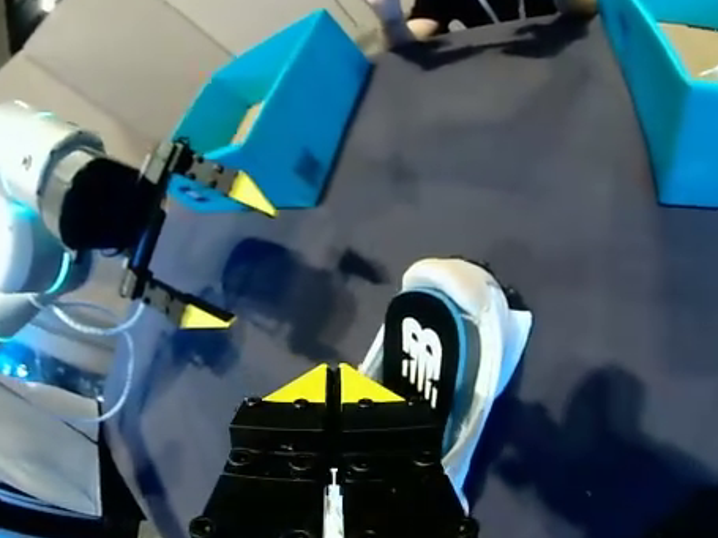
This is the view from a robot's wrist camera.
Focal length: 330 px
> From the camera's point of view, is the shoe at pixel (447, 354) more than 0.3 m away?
No.
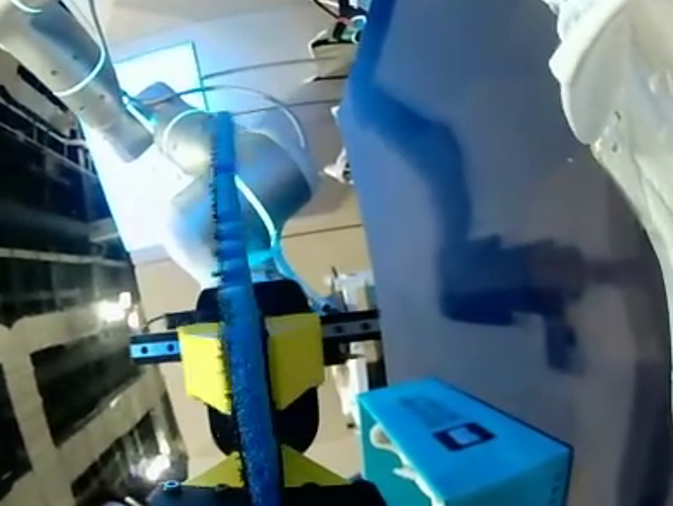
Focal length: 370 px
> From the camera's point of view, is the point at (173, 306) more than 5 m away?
No.
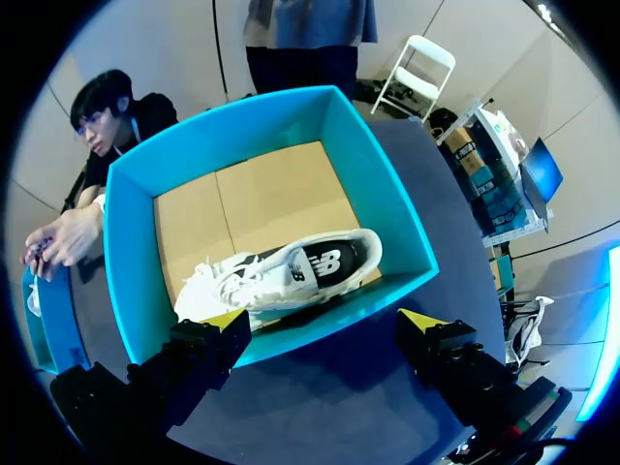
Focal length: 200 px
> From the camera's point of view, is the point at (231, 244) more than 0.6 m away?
No.
